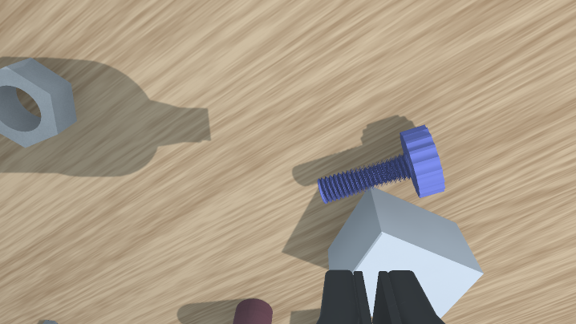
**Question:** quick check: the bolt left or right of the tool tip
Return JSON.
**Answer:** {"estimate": "right"}

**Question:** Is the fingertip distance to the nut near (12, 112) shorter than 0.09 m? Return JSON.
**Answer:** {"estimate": false}

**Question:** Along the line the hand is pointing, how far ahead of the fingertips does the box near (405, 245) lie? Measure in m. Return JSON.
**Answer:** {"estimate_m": 0.085}

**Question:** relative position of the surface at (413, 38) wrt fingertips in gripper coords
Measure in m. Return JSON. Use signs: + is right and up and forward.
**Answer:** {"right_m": 0.038, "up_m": 0.051, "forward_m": 0.133}

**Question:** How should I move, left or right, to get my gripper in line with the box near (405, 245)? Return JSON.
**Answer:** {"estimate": "right"}

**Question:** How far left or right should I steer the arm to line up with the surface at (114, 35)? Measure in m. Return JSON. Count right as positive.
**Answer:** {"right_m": -0.117}

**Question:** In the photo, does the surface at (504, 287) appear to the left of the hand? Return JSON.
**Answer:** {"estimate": false}

